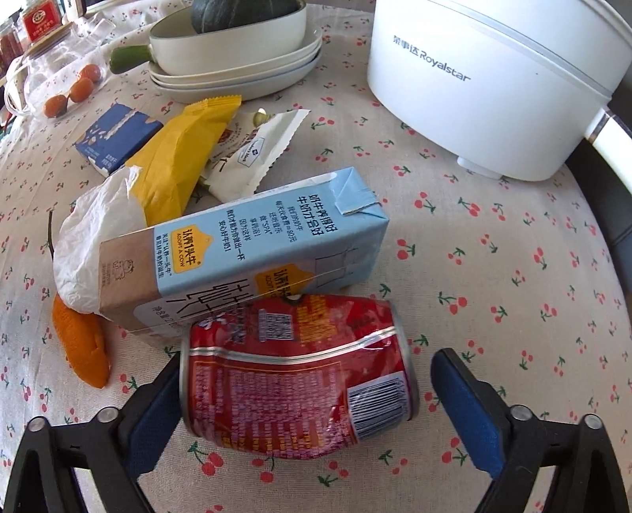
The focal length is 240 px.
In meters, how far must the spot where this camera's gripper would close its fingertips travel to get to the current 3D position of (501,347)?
0.107

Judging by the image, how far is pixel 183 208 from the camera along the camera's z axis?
14.9 centimetres

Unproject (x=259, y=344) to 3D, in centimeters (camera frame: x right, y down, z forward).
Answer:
(-2.1, 3.0, 10.0)

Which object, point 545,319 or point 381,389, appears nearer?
point 381,389

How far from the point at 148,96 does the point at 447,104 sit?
309 mm

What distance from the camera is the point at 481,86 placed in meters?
0.136

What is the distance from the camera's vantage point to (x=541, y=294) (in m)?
0.150

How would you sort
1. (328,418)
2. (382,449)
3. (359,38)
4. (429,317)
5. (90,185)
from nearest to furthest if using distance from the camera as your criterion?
(328,418) → (382,449) → (429,317) → (90,185) → (359,38)

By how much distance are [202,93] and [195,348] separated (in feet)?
0.710

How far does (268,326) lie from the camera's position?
10.5 centimetres

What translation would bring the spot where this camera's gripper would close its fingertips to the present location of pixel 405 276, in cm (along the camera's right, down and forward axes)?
(4.9, -3.0, 2.2)

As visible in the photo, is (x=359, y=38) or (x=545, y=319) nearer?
(x=545, y=319)

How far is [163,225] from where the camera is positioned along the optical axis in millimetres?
101

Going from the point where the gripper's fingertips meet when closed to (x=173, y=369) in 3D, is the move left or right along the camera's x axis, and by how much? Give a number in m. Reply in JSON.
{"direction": "left", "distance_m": 0.052}

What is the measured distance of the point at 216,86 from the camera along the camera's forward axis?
0.193 metres

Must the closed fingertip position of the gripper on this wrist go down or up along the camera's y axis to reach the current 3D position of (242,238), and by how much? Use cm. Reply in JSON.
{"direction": "up", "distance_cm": 4.6}

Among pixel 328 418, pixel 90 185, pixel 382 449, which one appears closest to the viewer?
pixel 328 418

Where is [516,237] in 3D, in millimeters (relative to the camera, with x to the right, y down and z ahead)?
(148, -20, 170)

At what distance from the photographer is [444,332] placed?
0.451 feet

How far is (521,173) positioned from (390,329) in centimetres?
19.9

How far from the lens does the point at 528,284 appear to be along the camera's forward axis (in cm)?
15.3

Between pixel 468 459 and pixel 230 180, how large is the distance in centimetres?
21.1

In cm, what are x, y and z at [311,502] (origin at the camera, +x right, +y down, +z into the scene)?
(-0.2, 10.8, 9.5)

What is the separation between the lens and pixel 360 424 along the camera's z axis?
0.087 m

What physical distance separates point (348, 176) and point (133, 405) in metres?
0.117

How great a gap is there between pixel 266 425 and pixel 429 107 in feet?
0.722

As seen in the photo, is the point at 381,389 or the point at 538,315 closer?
the point at 381,389
